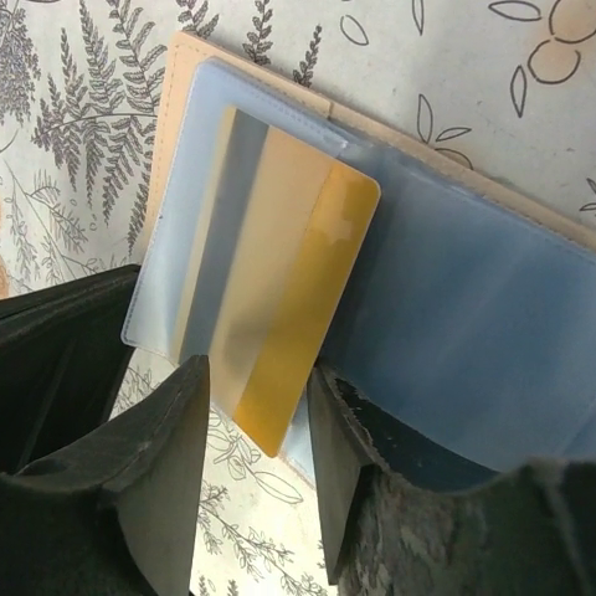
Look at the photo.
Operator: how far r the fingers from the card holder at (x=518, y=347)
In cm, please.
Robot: Looks like 7 cm.
